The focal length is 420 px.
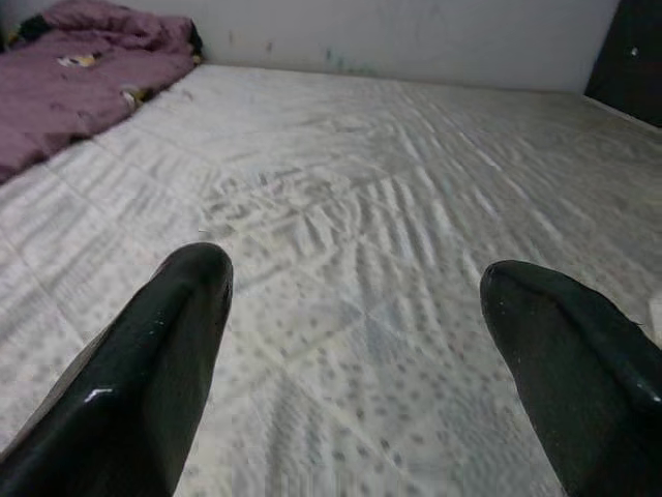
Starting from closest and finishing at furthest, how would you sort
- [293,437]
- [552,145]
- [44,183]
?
[293,437]
[44,183]
[552,145]

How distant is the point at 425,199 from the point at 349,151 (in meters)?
0.201

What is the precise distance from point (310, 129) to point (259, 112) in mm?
148

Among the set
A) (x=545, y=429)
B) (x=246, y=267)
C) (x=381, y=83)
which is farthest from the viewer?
(x=381, y=83)

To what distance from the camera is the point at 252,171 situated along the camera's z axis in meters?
0.645

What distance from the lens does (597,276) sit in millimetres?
478

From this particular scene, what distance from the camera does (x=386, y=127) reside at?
0.886 metres

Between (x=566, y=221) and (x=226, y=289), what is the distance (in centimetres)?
61.4

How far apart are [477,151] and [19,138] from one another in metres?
0.765

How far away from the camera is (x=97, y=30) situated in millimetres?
1168

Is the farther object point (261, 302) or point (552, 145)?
point (552, 145)

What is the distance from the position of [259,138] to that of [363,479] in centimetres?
63.3

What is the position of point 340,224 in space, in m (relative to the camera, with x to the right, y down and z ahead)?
(0.009, -0.031, 0.532)

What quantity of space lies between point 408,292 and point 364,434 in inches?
6.58

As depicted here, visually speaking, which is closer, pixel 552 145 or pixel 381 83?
pixel 552 145

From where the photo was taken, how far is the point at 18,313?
0.362m

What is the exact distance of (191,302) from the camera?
0.243 ft

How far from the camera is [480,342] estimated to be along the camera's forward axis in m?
0.373

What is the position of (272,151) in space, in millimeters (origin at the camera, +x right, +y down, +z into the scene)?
(-104, -167, 722)

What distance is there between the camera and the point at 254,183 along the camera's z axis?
2.005 feet

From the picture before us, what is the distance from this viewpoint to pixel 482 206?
2.002 feet

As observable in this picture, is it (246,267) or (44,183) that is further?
(44,183)

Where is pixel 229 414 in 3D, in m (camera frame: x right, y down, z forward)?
(-0.073, 0.116, 0.295)
